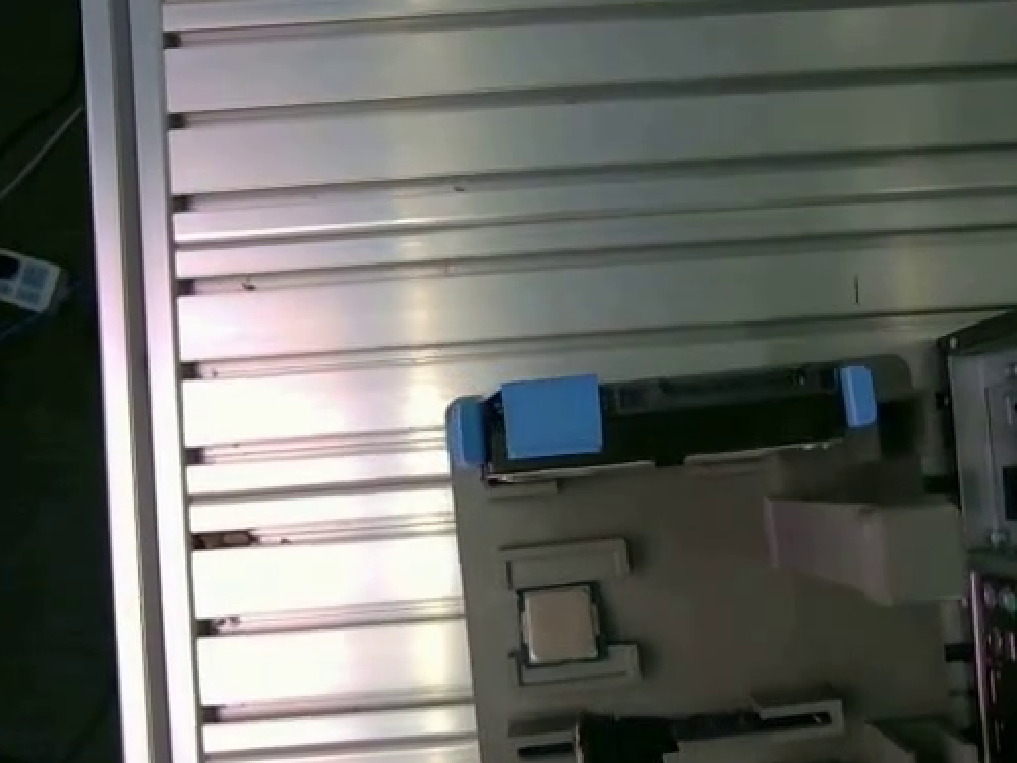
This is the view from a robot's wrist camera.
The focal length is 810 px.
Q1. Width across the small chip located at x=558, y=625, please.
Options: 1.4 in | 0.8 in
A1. 1.4 in

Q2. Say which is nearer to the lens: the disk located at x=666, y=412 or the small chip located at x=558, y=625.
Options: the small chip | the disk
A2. the disk

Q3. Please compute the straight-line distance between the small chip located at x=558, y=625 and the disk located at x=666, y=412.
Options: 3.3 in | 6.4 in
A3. 6.4 in

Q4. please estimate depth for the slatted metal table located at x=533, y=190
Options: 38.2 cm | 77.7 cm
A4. 38.2 cm

